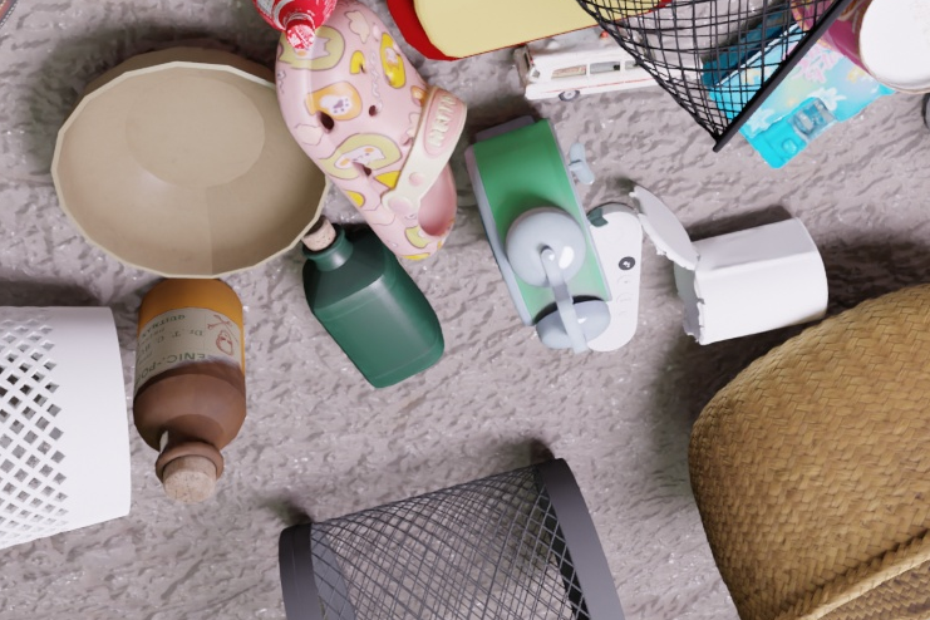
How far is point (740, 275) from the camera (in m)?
0.771
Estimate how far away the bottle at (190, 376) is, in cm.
72.2
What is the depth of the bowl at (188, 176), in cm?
67.6
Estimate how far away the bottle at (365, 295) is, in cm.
76.4
